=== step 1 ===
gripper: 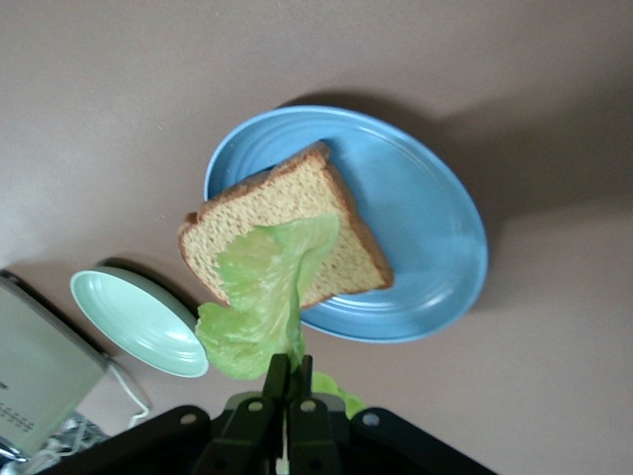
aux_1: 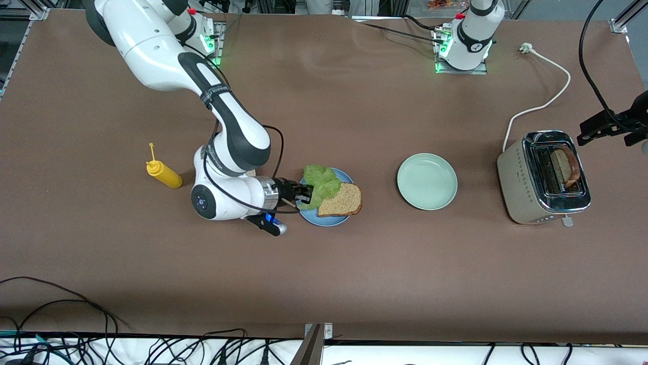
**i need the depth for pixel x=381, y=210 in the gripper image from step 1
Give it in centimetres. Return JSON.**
{"answer_cm": 25.4}

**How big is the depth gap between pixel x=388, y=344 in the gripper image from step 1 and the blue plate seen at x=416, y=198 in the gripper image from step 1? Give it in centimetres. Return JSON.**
{"answer_cm": 11.8}

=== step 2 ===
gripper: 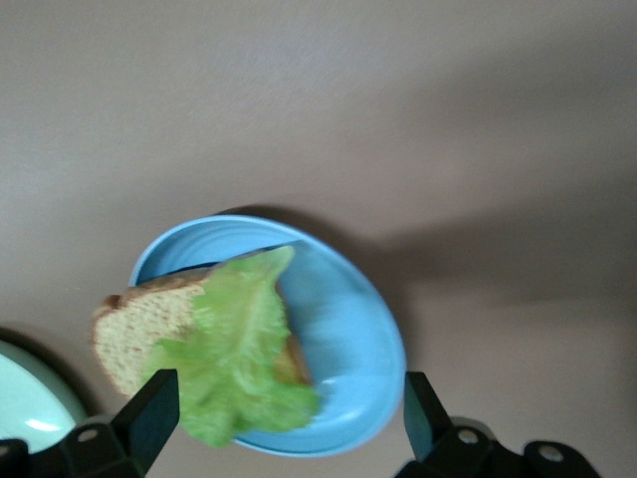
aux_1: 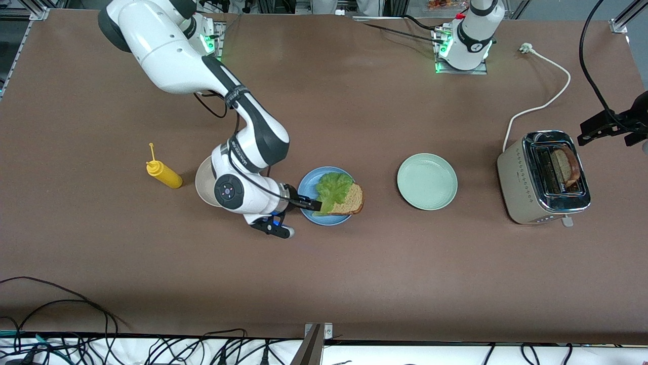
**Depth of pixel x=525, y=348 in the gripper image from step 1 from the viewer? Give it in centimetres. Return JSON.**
{"answer_cm": 29.4}

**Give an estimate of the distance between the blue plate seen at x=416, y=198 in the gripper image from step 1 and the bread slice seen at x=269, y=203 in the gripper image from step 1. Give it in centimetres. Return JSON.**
{"answer_cm": 9.3}

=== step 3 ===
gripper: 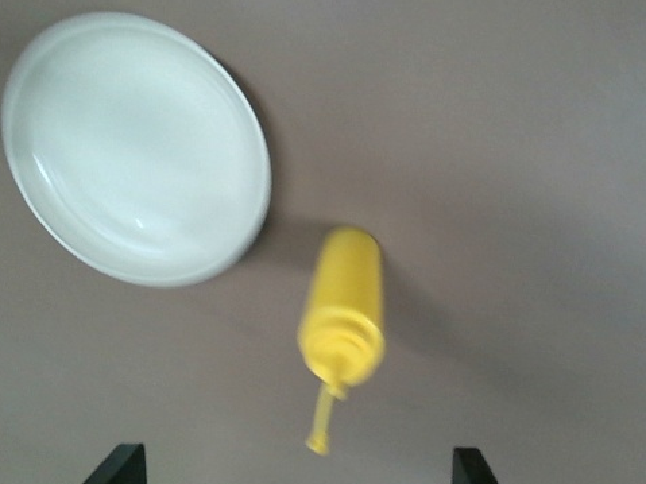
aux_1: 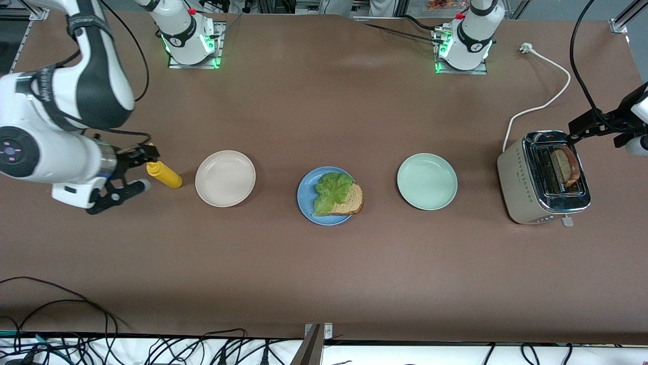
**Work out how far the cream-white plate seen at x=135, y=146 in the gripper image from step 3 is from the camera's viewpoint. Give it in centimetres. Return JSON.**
{"answer_cm": 40.8}

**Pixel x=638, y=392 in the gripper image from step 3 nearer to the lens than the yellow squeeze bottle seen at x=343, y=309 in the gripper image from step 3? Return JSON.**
{"answer": false}

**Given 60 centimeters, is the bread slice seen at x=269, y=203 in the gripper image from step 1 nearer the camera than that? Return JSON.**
{"answer": true}

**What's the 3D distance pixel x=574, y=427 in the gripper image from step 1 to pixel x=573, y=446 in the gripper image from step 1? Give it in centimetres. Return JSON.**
{"answer_cm": 3.4}

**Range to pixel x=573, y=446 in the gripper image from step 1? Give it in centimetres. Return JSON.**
{"answer_cm": 34.9}

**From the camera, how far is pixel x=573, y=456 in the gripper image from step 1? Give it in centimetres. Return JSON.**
{"answer_cm": 35.8}

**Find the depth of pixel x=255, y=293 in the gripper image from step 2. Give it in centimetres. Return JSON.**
{"answer_cm": 22.6}

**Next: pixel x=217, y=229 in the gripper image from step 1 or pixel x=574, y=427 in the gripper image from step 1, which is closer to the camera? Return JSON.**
{"answer": "pixel x=217, y=229 in the gripper image from step 1"}

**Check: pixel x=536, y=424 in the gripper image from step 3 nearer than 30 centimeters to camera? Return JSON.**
{"answer": false}

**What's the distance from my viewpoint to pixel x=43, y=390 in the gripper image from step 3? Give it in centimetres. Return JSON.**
{"answer_cm": 52.2}

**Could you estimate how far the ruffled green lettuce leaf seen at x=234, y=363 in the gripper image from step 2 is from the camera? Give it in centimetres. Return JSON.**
{"answer_cm": 23.5}

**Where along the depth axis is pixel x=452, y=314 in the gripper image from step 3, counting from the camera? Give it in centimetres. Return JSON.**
{"answer_cm": 44.1}

